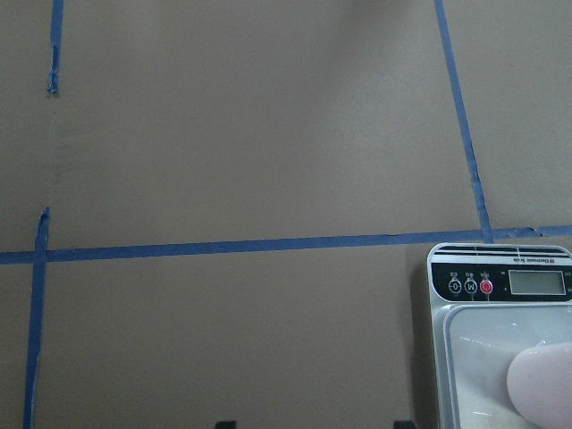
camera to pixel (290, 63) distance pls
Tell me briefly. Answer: It's roughly 42.0 cm from the lens.
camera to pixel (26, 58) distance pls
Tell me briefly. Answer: It's roughly 38.3 cm from the lens.
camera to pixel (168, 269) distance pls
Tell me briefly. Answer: It's roughly 35.3 cm from the lens.
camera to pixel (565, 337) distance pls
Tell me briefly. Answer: It's roughly 34.9 cm from the lens.
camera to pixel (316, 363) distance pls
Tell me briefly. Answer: It's roughly 35.0 cm from the lens.
